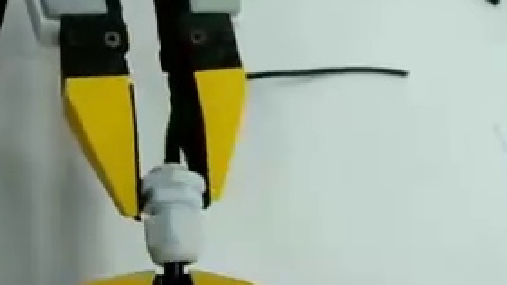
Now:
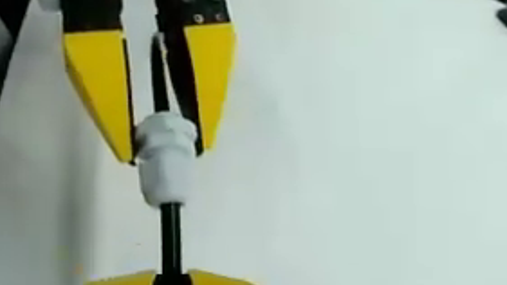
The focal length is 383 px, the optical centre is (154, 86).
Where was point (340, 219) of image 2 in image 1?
[324, 184]
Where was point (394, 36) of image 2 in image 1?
[367, 8]
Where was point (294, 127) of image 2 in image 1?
[274, 99]
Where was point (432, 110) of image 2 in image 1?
[408, 78]
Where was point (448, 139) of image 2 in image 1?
[425, 105]
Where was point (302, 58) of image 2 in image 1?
[277, 33]
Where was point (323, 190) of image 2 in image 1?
[306, 157]
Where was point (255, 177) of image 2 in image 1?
[239, 149]
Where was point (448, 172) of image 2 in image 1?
[427, 136]
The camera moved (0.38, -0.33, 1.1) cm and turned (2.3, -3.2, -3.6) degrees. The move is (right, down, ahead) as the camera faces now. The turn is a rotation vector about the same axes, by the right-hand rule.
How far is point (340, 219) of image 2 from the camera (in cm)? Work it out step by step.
In image 1: (324, 184)
Lens distortion: too large to triangulate
Depth ≈ 25.1 cm
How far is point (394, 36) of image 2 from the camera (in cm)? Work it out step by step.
In image 1: (367, 8)
Lens distortion: too large to triangulate
Depth ≈ 43.5 cm
